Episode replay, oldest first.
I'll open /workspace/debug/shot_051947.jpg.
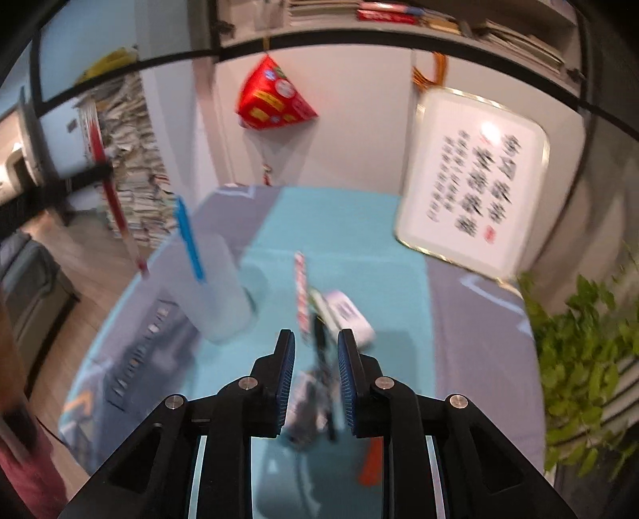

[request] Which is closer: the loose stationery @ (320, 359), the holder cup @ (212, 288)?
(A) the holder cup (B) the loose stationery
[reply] (A) the holder cup
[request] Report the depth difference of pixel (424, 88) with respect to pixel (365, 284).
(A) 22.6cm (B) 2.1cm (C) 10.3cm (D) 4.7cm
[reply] (C) 10.3cm
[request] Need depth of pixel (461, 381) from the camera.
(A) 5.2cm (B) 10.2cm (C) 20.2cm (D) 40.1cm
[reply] (C) 20.2cm
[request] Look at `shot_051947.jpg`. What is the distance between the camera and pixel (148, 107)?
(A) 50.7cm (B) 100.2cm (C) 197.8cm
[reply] (A) 50.7cm
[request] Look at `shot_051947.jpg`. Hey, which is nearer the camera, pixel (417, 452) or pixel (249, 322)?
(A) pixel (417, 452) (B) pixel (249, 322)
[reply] (A) pixel (417, 452)
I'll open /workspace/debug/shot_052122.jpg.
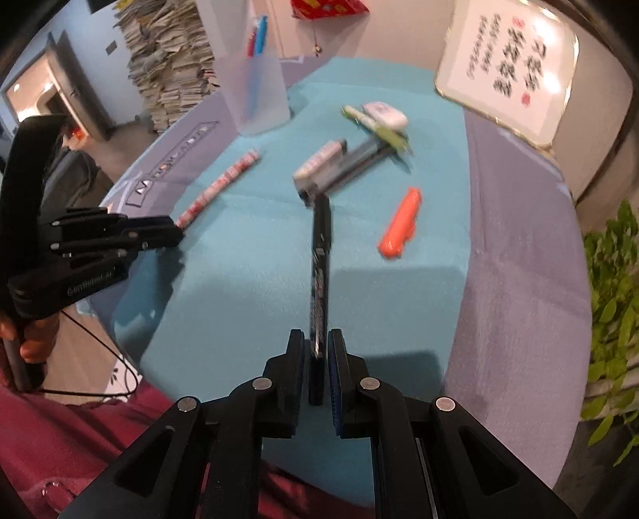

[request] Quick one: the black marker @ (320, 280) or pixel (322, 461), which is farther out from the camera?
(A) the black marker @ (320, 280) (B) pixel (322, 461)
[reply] (A) the black marker @ (320, 280)
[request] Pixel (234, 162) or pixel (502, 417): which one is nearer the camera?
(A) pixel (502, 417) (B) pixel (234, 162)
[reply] (A) pixel (502, 417)
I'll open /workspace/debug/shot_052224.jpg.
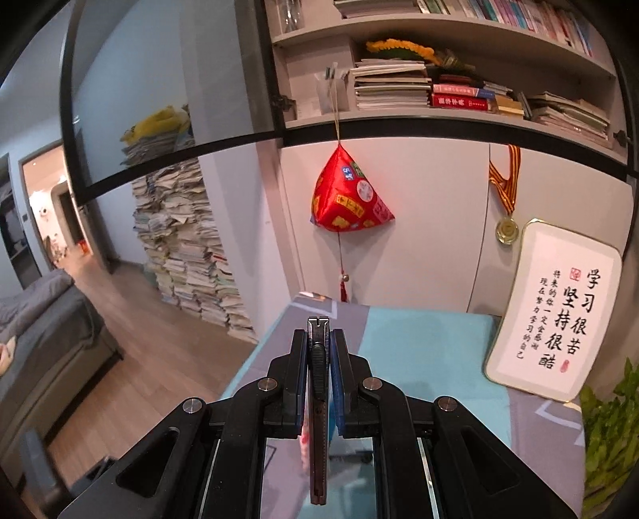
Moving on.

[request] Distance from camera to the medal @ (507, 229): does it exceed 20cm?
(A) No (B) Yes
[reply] (B) Yes
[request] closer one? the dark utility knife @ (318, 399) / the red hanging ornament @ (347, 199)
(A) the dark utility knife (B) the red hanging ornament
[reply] (A) the dark utility knife
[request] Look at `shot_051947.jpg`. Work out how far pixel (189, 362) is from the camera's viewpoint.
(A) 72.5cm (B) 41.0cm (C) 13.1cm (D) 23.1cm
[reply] (D) 23.1cm
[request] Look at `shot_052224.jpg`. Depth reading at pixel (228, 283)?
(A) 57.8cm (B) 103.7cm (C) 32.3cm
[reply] (B) 103.7cm
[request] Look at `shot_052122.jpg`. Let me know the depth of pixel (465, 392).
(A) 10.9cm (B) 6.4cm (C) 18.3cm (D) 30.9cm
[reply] (A) 10.9cm
